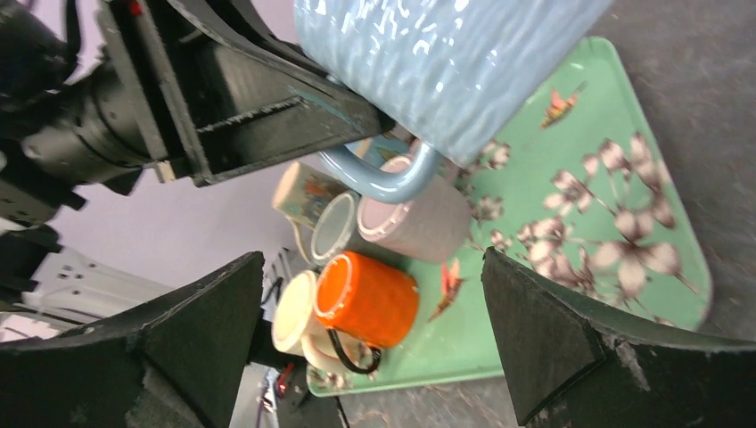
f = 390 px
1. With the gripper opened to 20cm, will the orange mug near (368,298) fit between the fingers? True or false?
True
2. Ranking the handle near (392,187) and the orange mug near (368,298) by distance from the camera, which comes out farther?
The orange mug, I'd say.
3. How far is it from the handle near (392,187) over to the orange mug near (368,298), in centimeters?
About 23.9cm.
